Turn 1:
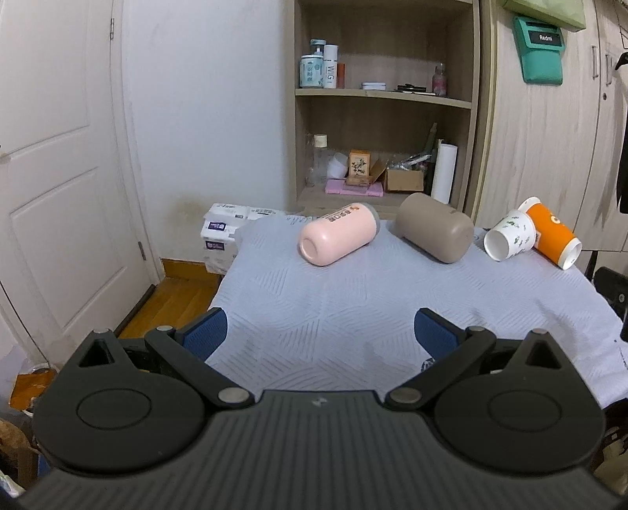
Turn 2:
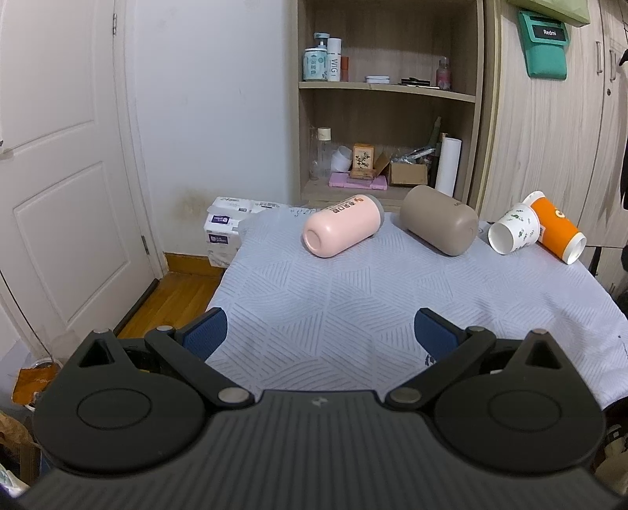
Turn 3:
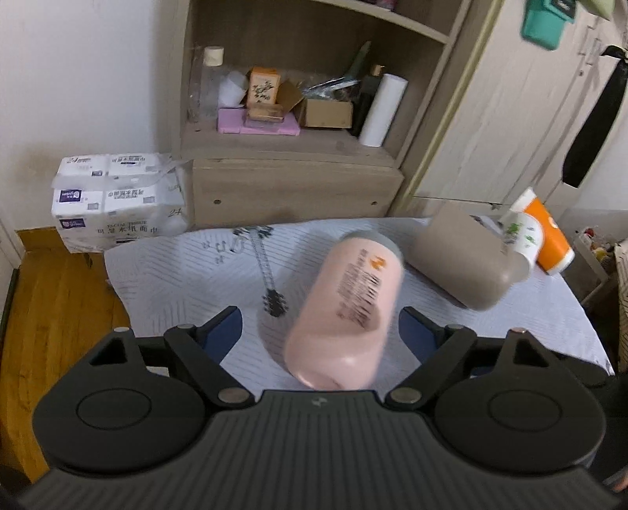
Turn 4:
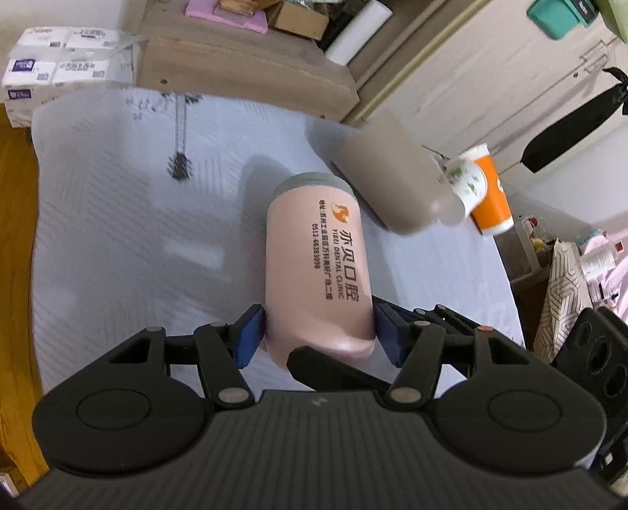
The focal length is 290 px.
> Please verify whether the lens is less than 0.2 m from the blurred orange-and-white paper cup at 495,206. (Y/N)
N
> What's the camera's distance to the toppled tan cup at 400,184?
0.238 m
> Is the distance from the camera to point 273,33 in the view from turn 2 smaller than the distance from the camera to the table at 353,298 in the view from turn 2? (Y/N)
N
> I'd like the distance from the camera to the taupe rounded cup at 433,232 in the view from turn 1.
0.380 m
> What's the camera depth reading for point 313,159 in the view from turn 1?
0.909 m
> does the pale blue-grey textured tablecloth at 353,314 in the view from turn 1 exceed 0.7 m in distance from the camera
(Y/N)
N
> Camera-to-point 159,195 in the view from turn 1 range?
1.255 m
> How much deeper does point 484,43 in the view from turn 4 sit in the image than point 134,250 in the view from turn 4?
0.256 m
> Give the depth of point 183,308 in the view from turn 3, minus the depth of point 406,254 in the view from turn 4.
-0.089 m
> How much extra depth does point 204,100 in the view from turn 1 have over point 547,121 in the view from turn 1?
0.500 m
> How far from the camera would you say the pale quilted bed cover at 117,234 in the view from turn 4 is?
0.149 m
